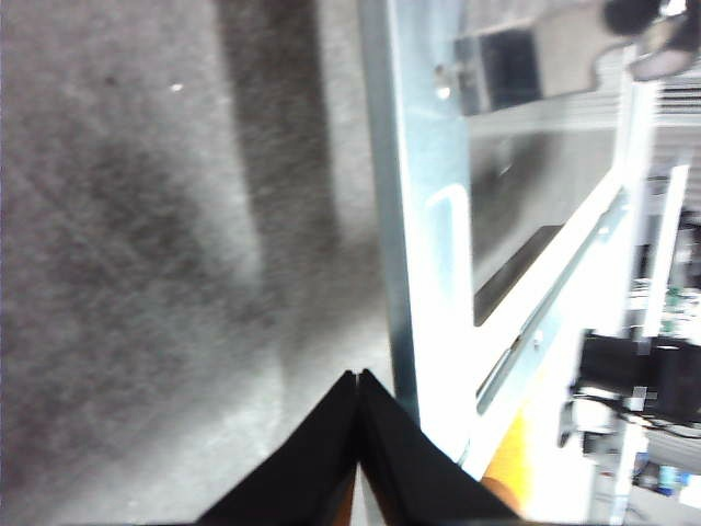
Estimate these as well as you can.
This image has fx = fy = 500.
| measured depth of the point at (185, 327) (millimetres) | 113 |
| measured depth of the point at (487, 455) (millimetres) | 155 |
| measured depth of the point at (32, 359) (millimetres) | 87 |
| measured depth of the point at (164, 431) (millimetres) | 112 |
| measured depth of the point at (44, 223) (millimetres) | 85 |
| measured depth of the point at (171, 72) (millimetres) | 100 |
